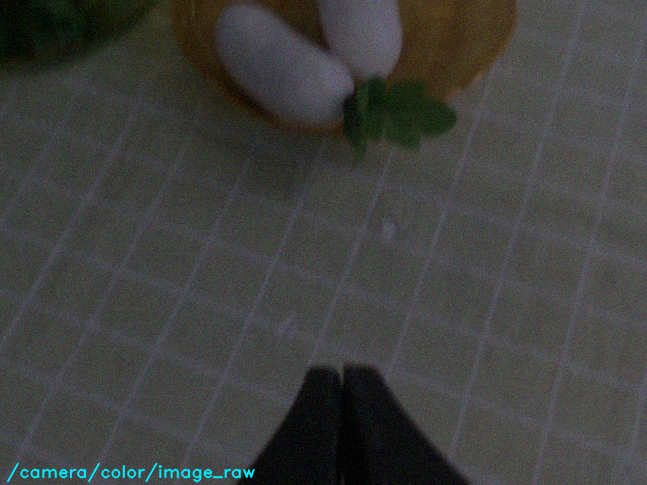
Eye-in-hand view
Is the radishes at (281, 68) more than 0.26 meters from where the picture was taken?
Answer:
yes
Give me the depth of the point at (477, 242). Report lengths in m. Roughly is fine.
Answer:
approx. 0.42 meters
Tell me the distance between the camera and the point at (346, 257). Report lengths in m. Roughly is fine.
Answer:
approx. 0.42 meters
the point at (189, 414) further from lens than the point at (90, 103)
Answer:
no
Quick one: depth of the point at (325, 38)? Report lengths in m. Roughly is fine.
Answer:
approx. 0.45 meters
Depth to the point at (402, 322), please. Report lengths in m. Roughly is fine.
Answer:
approx. 0.40 meters
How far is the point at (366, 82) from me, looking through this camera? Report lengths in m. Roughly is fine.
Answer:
approx. 0.40 meters
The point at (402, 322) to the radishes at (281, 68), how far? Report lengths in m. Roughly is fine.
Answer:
approx. 0.19 meters
